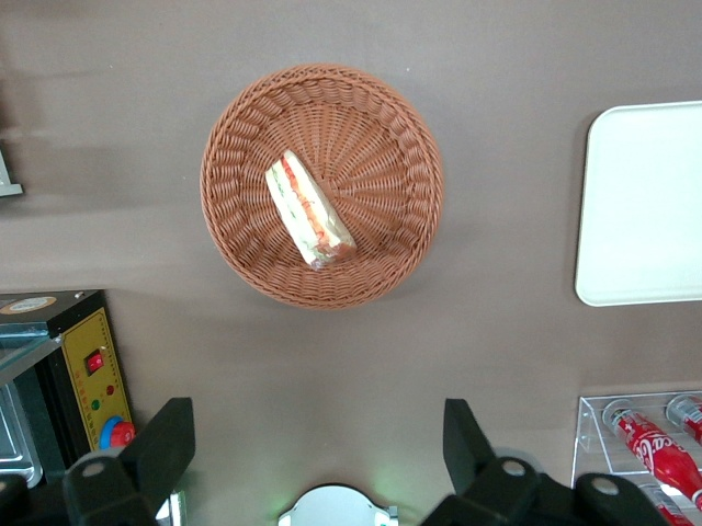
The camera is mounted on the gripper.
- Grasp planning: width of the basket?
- 29.6 cm
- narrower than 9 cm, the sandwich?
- yes
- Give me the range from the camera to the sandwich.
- 48.1 cm
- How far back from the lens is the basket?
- 51.9 cm
